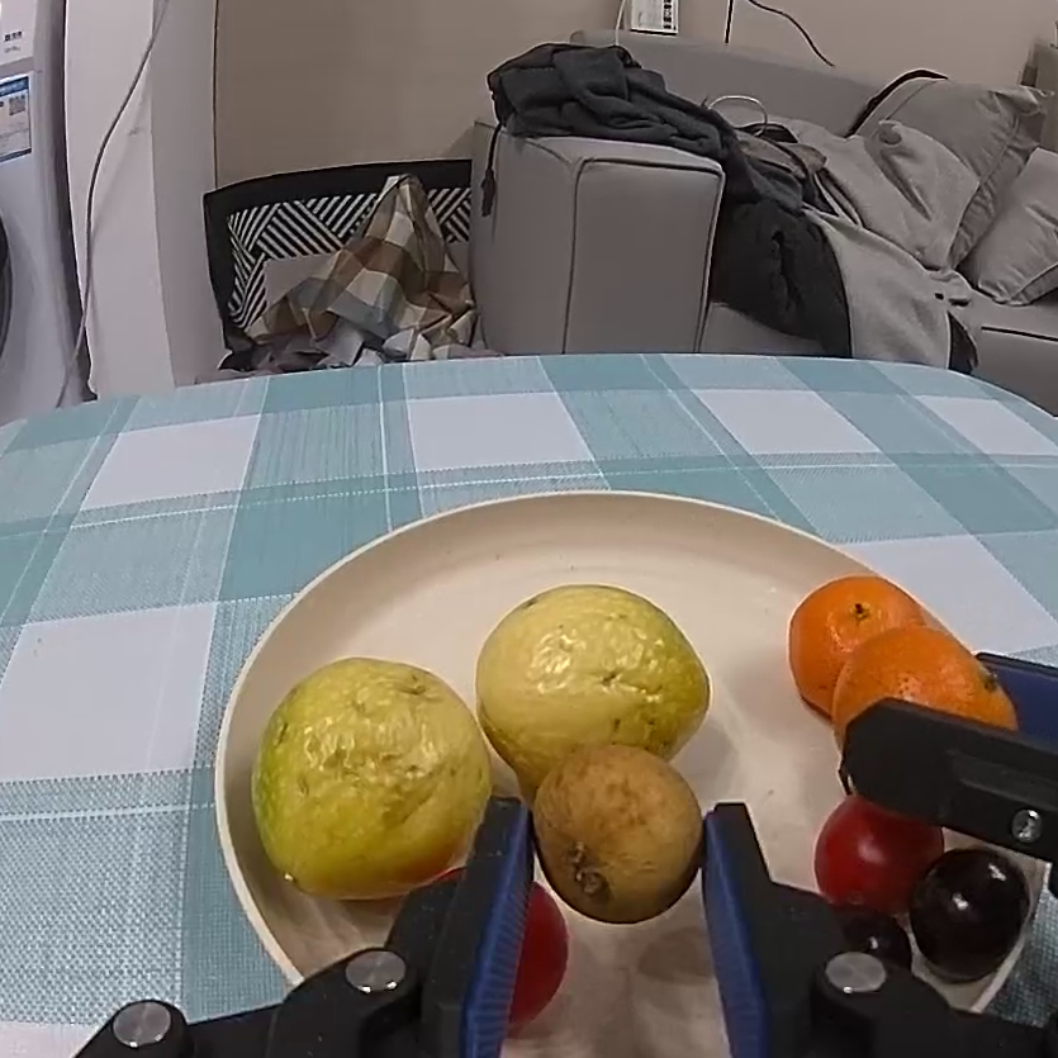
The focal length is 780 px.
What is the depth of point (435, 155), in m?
1.274
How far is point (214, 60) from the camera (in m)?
1.006
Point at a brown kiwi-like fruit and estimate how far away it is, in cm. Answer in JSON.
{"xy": [612, 812], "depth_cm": 11.1}
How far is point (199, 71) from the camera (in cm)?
90.0
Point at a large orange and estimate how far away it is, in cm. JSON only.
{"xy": [844, 612], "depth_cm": 20.0}
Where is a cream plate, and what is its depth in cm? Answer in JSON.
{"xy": [626, 1053], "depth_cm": 13.5}
